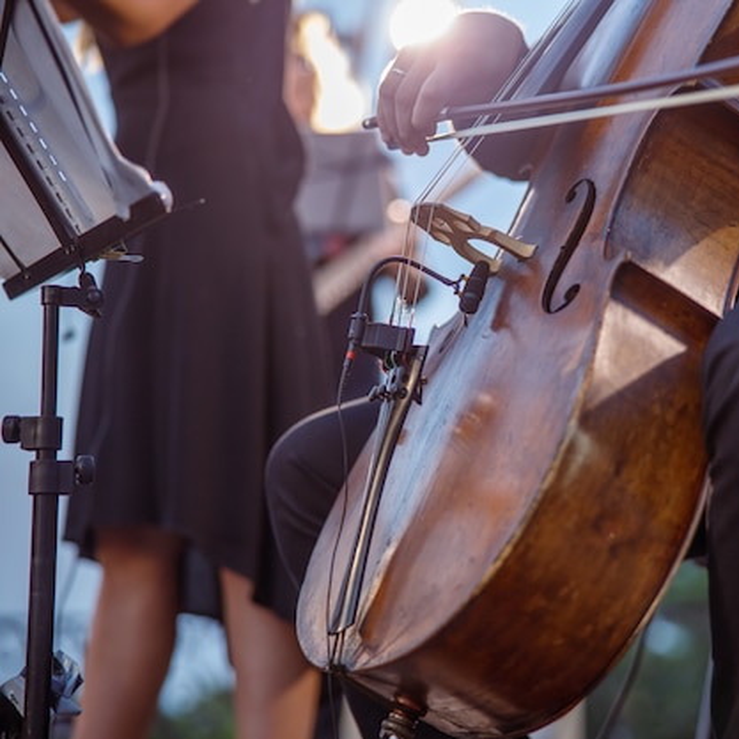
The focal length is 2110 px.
Any idea how far pixel column 169, row 546 is from the cello f-hole at column 569, row 247?
~3.7ft

By what amount is pixel column 169, row 546 deeper than pixel column 725, row 342?
~3.5ft

depth of the cello f-hole at column 569, row 247
~6.5ft

Depth reading at pixel column 311, row 474?
~7.5ft

is pixel column 108, row 181 closer than 16ft to the camera
yes

